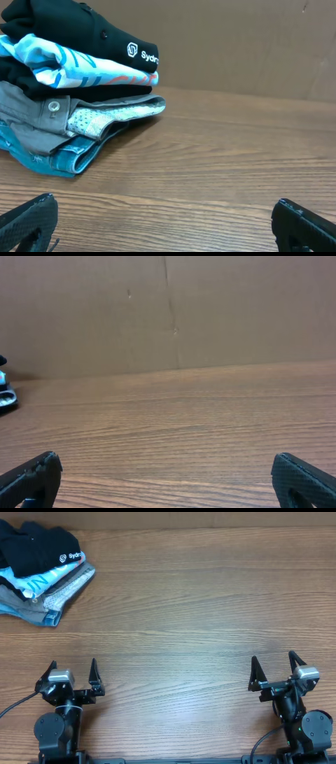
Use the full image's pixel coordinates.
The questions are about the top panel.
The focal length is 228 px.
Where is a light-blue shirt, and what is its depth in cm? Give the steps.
Location: (74, 63)
Opposite edges: (61, 88), (72, 49)
Apparent span = sqrt((72 - 61)^2 + (88 - 49)^2) = 41 px
Actual span: about 5.0 cm
Depth = focal length * actual span / apparent span = 228 * 5.0 / 41 = 27.8 cm
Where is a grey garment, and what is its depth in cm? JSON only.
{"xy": [32, 112], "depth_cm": 29.3}
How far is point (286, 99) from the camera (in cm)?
60.7
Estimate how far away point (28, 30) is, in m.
0.312
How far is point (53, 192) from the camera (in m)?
0.286
